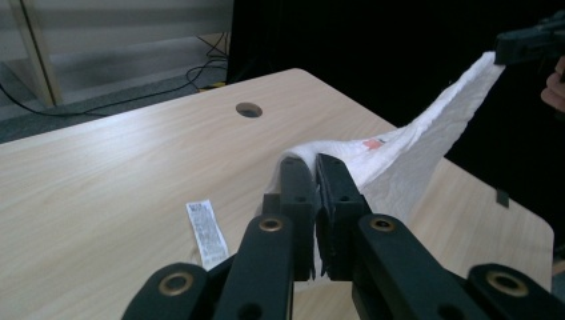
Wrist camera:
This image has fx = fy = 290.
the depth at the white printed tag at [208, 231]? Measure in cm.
33.0

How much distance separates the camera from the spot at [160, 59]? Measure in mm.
1838

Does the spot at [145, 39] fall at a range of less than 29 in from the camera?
nope

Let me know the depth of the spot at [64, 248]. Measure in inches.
11.0

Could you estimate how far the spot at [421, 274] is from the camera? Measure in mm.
55

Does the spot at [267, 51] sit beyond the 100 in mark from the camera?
nope

